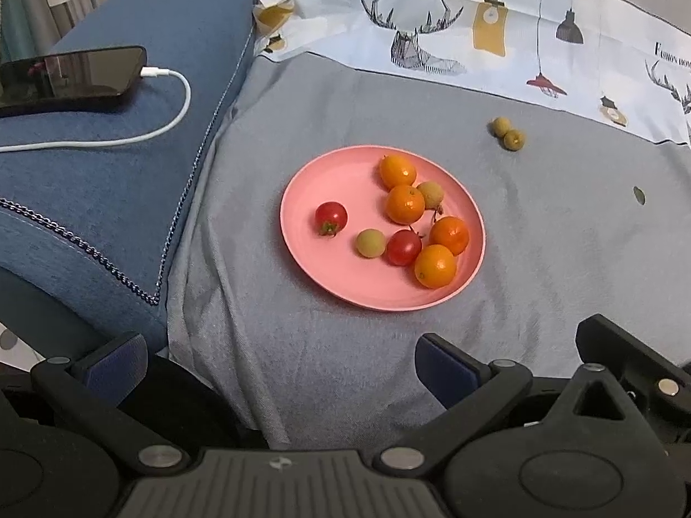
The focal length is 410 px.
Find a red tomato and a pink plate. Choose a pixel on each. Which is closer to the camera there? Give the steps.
Red tomato: at (404, 247), depth ≈ 35.2 cm
Pink plate: at (345, 174), depth ≈ 42.9 cm
Compare the depths: 35.2 < 42.9
Answer: red tomato
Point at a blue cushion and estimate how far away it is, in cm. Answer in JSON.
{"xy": [89, 224], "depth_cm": 24.7}
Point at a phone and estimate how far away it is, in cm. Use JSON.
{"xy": [95, 79], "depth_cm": 28.2}
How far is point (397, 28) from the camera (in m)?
0.618
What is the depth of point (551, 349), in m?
0.307
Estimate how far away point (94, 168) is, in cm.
26.2
